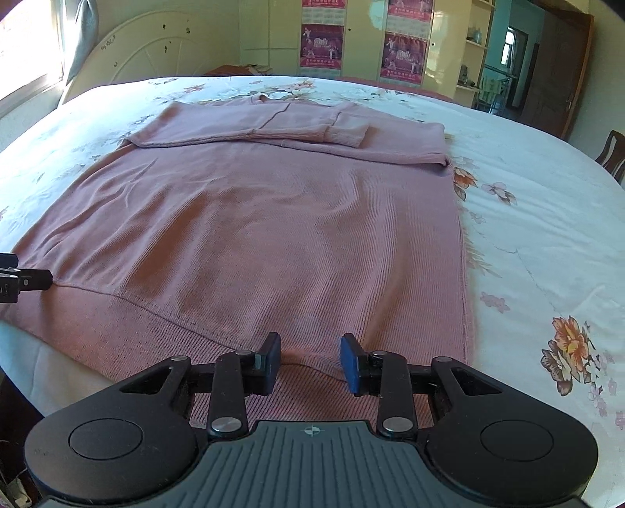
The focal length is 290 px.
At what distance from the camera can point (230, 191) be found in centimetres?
27.5

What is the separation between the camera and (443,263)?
0.222 m

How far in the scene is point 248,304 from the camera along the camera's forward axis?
0.187m

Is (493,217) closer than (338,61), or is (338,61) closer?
(493,217)

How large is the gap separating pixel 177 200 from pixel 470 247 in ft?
0.942

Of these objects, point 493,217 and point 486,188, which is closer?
point 493,217

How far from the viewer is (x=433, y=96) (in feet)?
5.478

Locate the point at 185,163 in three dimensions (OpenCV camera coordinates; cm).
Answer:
(-16.2, -13.5, 32.9)

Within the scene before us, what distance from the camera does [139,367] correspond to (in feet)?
0.494

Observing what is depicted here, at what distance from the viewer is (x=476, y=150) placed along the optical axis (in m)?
0.407

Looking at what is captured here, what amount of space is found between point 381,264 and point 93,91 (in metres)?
1.150

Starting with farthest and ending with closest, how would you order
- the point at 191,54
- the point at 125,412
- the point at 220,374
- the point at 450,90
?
the point at 450,90 → the point at 191,54 → the point at 220,374 → the point at 125,412

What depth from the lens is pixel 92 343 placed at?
0.156 meters

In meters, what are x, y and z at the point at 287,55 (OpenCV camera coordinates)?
(-0.240, -2.036, 2.220)

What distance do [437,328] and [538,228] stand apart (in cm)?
23.4

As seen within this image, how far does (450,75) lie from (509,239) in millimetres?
2764

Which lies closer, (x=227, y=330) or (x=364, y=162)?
(x=227, y=330)

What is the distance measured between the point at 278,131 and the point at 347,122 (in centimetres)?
11.1

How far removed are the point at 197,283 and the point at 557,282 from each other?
1.085 ft

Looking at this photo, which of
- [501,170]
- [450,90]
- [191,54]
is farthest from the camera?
[450,90]

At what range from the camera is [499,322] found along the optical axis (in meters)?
0.191

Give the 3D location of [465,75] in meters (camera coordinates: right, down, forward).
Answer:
(1.569, -2.003, 2.204)

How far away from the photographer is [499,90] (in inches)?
124.63
